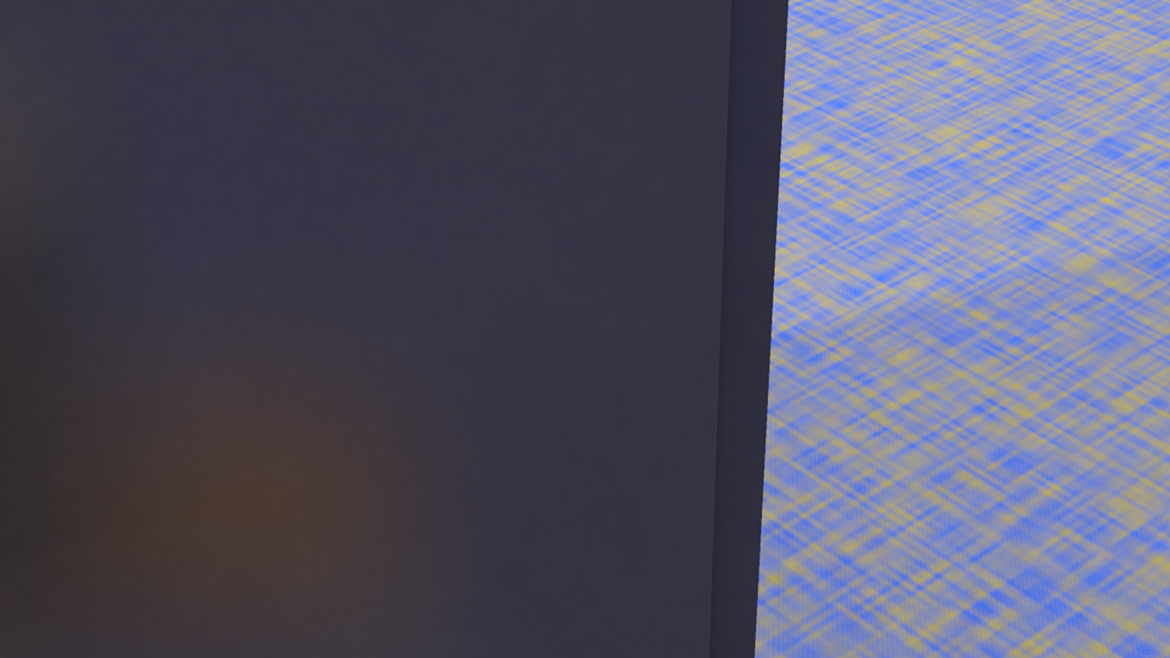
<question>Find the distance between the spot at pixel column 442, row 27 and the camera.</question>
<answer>241 millimeters</answer>
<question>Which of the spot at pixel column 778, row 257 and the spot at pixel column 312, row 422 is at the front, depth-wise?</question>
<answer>The spot at pixel column 312, row 422</answer>
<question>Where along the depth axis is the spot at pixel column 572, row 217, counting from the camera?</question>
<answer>255 millimeters</answer>
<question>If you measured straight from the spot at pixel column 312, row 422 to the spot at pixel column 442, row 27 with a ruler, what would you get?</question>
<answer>65 millimeters</answer>
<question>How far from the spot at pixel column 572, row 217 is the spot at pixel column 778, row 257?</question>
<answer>737 millimeters</answer>
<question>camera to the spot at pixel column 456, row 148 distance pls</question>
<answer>251 millimeters</answer>
